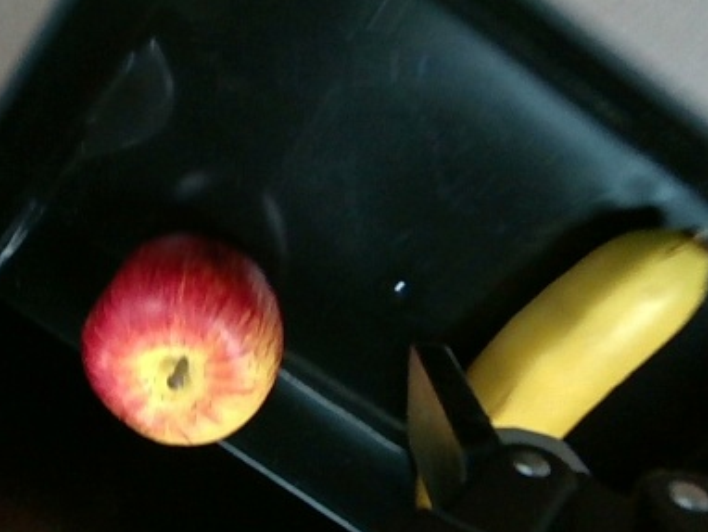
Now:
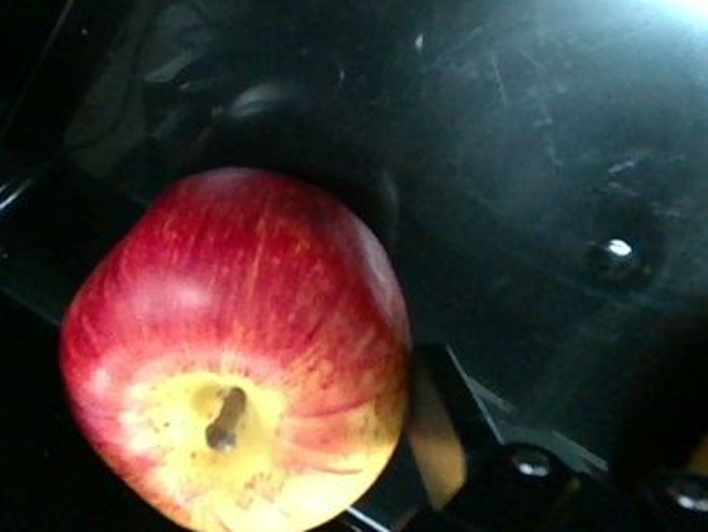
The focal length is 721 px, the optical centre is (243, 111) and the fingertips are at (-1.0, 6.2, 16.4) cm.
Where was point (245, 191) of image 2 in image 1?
[179, 250]
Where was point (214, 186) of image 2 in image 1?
[159, 246]
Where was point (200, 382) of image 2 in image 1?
[162, 355]
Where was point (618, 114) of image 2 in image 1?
[396, 208]
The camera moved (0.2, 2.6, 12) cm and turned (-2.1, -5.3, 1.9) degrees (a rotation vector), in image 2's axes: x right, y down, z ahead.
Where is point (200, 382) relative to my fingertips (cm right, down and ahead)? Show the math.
Match in image 1: (162, 355)
Lens distortion: small
Corrected for the turn = (162, 355) rotated by (2.1, 5.3, -1.9) degrees = (237, 326)
Parallax in y = 326 − 382 = -56 px
Pixels from centre = 326 − 111 = 215 px
Depth = (focal length × move down − pixels from centre × move ahead) / parallax = (721 × 2.6 − 215 × 12) / (-56) = (1874.6 − 2580) / (-56) = -705.4 / (-56) = 12.6 cm
Right of the camera = (x − centre x) × depth / focal length = (200 − 243) × 12.6 / 721 = -0.8 cm
Down from the camera = (y − centre y) × depth / focal length = (382 − 111) × 12.6 / 721 = 4.7 cm
From the fingertips = (right, down, depth) − fingertips = (-0.8, 4.7, 12.6) − (-1.0, 6.2, 16.4) = (0.2, -1.5, -3.8) cm
Between the fingers? maybe
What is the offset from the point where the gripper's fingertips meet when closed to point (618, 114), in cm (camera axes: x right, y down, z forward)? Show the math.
Match in image 1: (396, 208)
Lens distortion: small
Corrected for the turn = (396, 208) rotated by (2.1, 5.3, -1.9) degrees = (469, 177)
Parallax in x = 469 − 618 = -149 px
Pixels from centre = 469 − 243 = 226 px
Depth = (focal length × move right − pixels from centre × move ahead) / parallax = (721 × 0.2 − 226 × 12) / (-149) = (144.2 − 2712) / (-149) = -2567.8 / (-149) = 17.2 cm
Right of the camera = (x − centre x) × depth / focal length = (618 − 243) × 17.2 / 721 = 8.9 cm
Down from the camera = (y − centre y) × depth / focal length = (114 − 111) × 17.2 / 721 = 0.1 cm
From the fingertips = (right, down, depth) − fingertips = (8.9, 0.1, 17.2) − (-1.0, 6.2, 16.4) = (9.9, -6.1, 0.8) cm
Between the fingers? no
